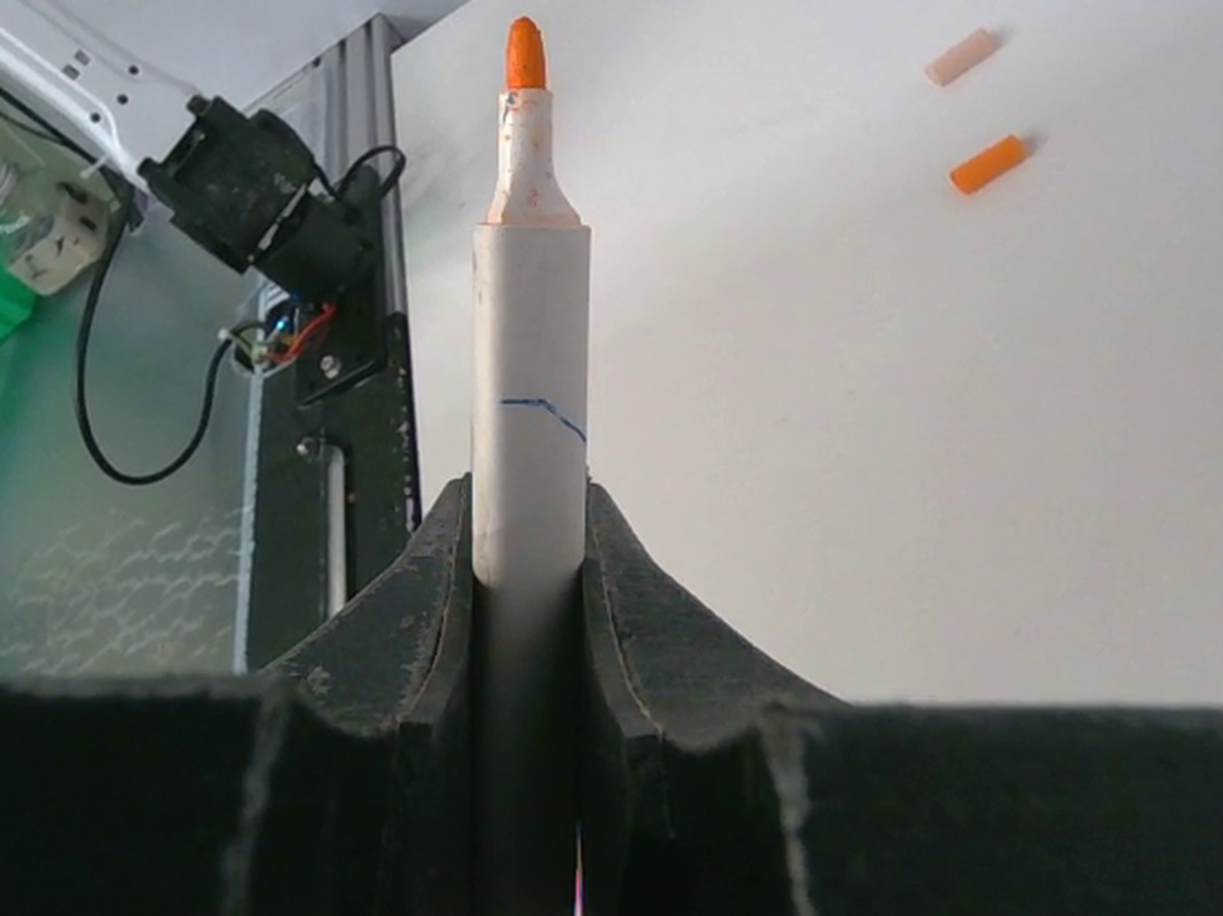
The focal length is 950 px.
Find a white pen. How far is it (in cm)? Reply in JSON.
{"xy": [535, 237], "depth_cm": 9.7}
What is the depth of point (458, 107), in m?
0.70
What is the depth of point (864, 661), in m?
0.35
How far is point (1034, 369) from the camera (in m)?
0.37
